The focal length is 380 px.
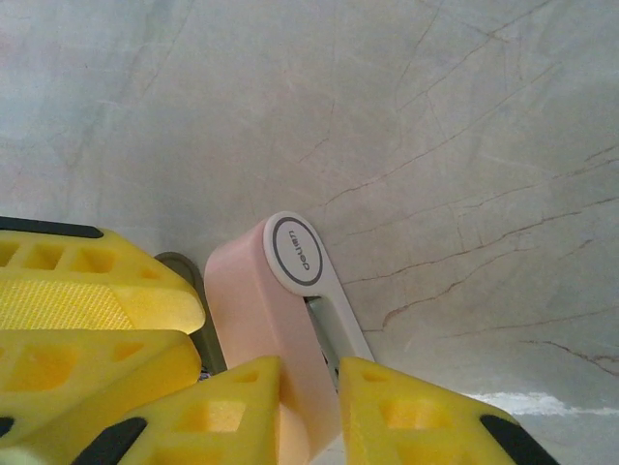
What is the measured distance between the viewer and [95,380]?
0.243 feet

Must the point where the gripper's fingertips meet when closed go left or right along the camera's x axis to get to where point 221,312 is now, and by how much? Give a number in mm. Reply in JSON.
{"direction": "left", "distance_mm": 25}

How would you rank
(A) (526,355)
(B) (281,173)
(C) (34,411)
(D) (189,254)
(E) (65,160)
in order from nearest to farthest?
1. (C) (34,411)
2. (A) (526,355)
3. (B) (281,173)
4. (D) (189,254)
5. (E) (65,160)

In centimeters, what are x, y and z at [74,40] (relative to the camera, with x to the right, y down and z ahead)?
(-11.0, -9.2, 17.9)

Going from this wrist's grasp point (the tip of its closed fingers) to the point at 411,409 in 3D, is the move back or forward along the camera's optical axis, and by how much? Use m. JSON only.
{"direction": "back", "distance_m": 0.022}

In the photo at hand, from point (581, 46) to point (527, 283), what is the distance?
0.052 meters

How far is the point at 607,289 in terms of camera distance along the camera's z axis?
82 mm

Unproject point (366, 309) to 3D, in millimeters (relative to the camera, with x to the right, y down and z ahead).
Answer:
(19, 23, 117)

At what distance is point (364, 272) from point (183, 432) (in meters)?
0.070

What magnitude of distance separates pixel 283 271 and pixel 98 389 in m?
0.049

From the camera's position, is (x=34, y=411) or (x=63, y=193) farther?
(x=63, y=193)

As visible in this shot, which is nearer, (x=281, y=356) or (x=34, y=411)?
(x=34, y=411)

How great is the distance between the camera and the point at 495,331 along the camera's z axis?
0.097m

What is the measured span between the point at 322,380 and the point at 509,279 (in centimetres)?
5.4

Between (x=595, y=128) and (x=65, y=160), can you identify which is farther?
(x=65, y=160)

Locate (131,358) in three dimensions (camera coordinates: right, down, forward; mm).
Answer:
(-37, 27, 80)

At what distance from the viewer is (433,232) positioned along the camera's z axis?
0.331ft

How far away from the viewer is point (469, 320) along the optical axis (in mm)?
100

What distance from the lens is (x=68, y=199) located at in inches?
8.48

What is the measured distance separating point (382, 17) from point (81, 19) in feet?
0.493

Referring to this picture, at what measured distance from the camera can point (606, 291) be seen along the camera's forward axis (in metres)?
0.082

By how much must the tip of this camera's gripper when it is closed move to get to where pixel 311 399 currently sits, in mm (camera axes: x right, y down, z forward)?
(0, 7, 3)

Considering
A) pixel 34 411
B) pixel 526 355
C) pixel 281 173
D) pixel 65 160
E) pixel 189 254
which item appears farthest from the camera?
pixel 65 160

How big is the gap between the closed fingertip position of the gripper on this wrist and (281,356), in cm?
0.9

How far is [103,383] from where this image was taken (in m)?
0.074

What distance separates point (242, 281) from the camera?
0.330 ft

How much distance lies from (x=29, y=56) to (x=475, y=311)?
254 millimetres
